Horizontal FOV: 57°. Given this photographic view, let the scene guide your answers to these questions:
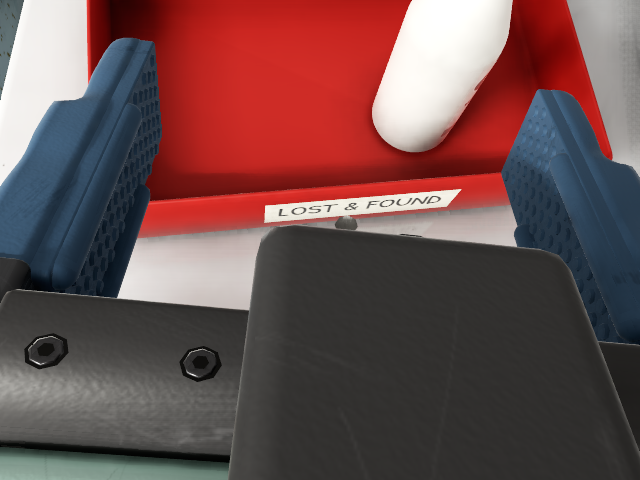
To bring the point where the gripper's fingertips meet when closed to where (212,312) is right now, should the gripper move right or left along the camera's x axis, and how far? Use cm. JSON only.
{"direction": "left", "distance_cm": 2.0}

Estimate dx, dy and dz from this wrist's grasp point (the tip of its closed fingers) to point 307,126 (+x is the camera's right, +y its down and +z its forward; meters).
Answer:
(-0.016, -0.058, 0.319)

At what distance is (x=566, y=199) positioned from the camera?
0.12 m

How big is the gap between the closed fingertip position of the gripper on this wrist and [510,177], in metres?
0.05

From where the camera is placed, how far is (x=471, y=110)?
19.47 inches

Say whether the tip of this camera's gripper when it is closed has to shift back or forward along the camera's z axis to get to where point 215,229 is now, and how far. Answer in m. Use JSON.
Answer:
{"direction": "forward", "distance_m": 0.278}

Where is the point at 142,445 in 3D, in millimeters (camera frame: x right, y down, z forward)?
(-19, 22, 62)

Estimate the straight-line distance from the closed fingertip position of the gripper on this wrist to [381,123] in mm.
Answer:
314

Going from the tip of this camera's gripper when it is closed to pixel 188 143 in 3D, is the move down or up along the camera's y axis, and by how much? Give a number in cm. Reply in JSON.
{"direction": "up", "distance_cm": 4.2}

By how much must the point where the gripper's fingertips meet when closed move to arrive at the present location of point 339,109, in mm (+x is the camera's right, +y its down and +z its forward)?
(10, -74, 327)

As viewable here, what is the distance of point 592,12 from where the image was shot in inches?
21.46

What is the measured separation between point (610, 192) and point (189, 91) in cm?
40.5

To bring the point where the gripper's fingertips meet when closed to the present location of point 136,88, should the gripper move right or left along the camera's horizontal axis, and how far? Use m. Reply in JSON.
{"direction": "left", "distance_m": 0.046}

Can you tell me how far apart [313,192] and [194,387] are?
1.064 ft

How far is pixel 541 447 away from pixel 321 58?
48.2cm

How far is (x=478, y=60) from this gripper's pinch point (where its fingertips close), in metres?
0.23

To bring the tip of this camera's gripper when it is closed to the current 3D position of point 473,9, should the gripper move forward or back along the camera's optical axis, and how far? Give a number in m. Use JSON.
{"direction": "forward", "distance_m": 0.175}

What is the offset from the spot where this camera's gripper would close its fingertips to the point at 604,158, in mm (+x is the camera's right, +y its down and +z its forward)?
(56, 16, -27)

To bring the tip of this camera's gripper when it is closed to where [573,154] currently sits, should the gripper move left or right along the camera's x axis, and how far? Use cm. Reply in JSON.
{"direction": "right", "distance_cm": 5.0}

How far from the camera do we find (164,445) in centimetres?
6.2
